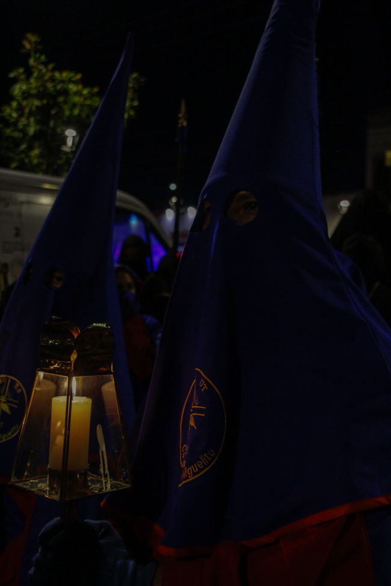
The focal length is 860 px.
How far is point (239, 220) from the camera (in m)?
1.450
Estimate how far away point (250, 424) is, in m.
1.326
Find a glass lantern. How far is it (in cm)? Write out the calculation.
Position in the image: (72, 418)
Opposite edges: (68, 500), (77, 329)
Size in the image = √((77 - 68)² + (500 - 329)²) = 171 px
Physical size ≈ 27.3 cm
Distance from the camera = focal length · physical size / size in the image = 860 · 27.3 / 171 = 137.3 cm
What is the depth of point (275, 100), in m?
1.472
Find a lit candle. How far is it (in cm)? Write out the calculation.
Position in the image: (74, 433)
Opposite edges: (68, 469), (73, 396)
Size in the image = √((73 - 68)² + (469 - 396)²) = 73 px
Physical size ≈ 11.4 cm
Distance from the camera = focal length · physical size / size in the image = 860 · 11.4 / 73 = 134.3 cm
